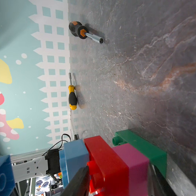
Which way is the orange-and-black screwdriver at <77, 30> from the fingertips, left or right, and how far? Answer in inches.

Roughly 3.5 inches left.

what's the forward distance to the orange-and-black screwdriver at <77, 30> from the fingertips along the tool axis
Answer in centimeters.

25.7 centimeters in the pointing direction.

